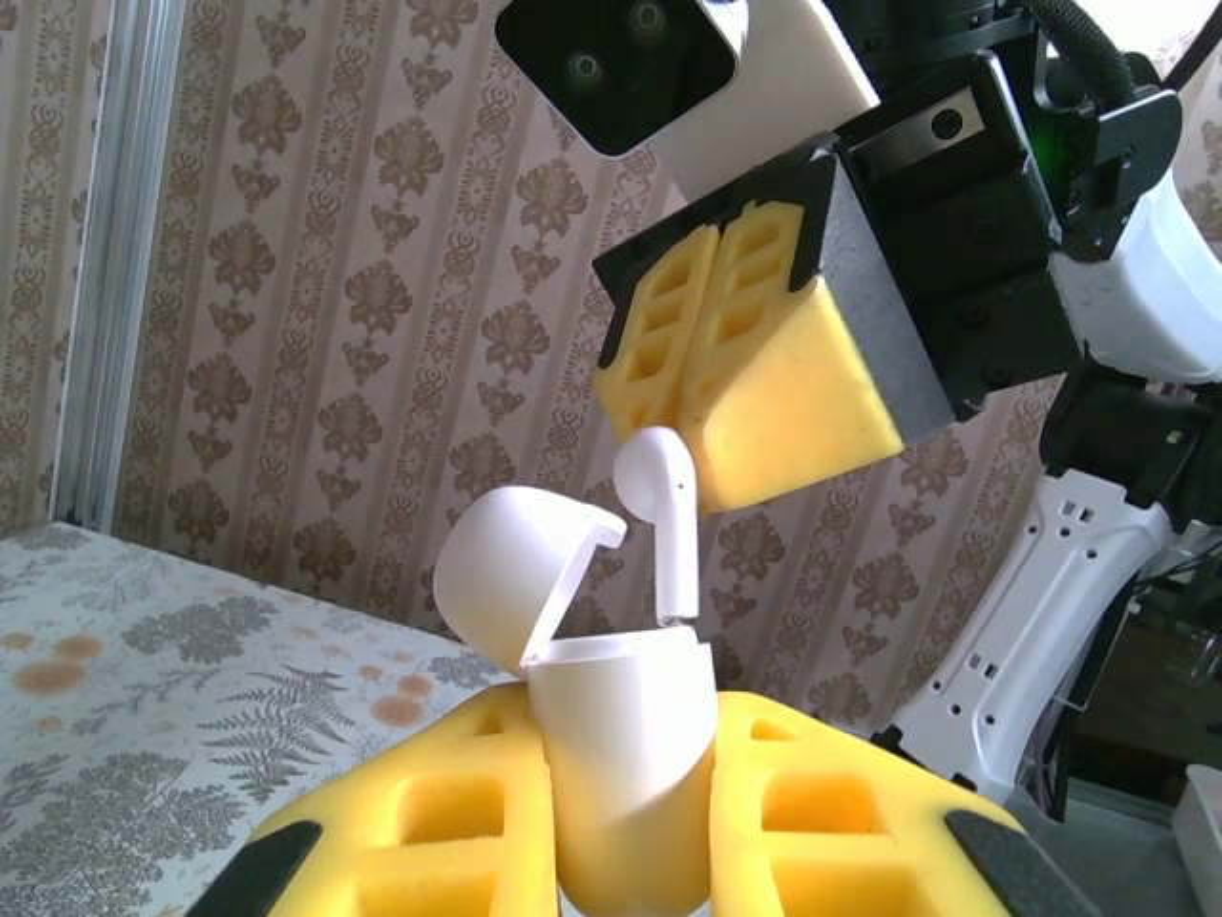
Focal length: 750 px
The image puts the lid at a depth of 3 inches.
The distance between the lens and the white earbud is 4 inches.
